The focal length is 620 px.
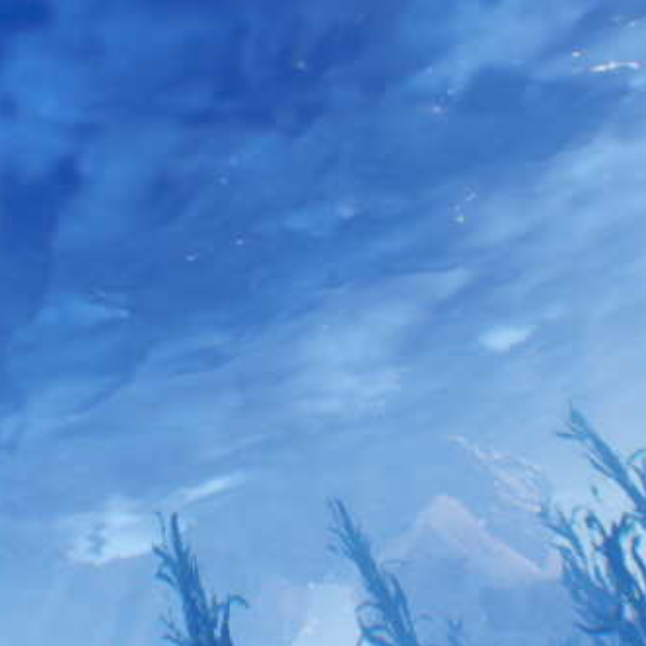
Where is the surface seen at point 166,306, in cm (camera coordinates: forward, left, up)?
(1190, 309, 35)

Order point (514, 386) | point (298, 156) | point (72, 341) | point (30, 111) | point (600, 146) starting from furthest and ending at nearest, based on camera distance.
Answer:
point (514, 386) > point (600, 146) > point (72, 341) > point (298, 156) > point (30, 111)

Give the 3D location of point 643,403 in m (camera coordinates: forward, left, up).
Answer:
(28.17, -12.69, -3.02)

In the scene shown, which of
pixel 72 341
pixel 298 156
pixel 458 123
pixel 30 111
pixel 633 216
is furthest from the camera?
pixel 633 216

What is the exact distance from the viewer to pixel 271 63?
8.34m

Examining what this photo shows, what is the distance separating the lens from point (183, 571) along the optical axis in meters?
9.00

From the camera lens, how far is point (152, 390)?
14.2 m

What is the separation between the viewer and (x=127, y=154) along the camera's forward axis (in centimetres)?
866

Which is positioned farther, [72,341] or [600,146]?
[600,146]

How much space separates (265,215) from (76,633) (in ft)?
65.9

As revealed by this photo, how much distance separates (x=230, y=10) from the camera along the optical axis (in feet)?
24.5

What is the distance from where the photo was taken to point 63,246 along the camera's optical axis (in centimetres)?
964

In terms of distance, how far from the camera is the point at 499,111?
10.9m

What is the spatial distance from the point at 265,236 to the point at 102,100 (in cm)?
423

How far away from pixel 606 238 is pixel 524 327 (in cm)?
351

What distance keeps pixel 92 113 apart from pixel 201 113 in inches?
61.4

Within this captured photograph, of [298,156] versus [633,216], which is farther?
[633,216]

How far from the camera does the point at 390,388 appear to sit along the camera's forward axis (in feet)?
61.0

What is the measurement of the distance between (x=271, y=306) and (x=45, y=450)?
677 centimetres

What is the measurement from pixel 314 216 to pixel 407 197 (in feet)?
6.10

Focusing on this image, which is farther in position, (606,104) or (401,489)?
(401,489)

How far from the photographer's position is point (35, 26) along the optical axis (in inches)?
262

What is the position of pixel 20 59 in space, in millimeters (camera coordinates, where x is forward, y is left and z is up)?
(6901, 3728, 3250)
